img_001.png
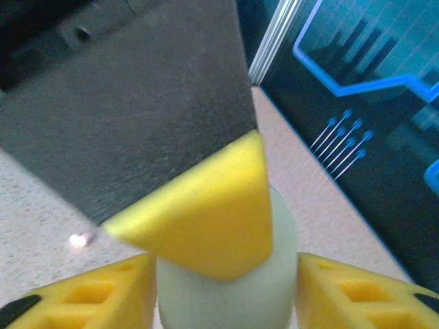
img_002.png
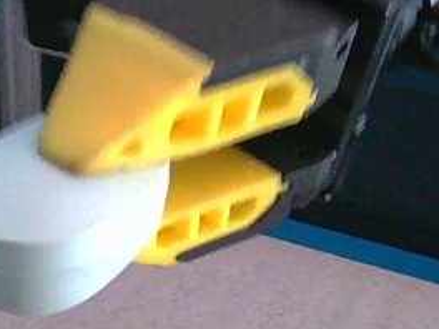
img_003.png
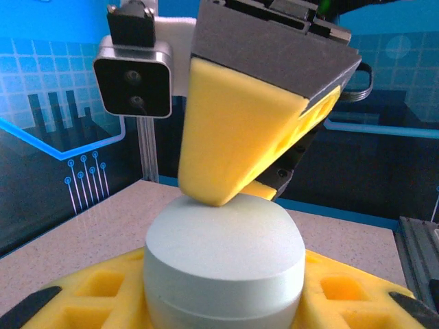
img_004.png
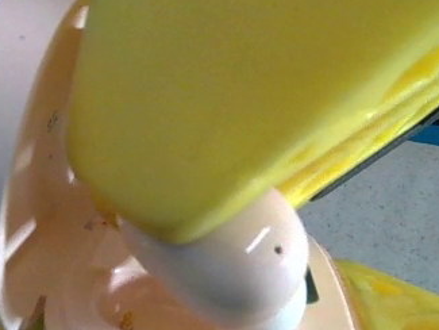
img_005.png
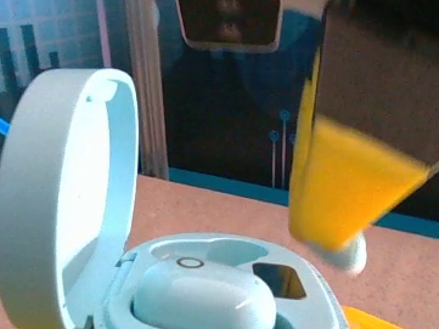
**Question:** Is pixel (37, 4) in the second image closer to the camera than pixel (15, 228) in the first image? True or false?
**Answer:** True.

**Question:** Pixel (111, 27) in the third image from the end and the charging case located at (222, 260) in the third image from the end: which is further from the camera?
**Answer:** Pixel (111, 27) in the third image from the end.

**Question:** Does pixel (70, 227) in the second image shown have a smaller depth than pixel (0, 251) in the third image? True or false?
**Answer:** True.

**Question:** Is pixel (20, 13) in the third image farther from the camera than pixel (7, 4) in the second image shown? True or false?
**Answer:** False.

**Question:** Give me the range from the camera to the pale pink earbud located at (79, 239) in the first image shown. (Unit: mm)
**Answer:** Roughly 347 mm.

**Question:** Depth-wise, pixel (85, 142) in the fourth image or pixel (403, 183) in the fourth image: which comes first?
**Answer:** Pixel (85, 142) in the fourth image.

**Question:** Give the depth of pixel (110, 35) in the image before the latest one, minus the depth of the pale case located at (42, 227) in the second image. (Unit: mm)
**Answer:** -82 mm.

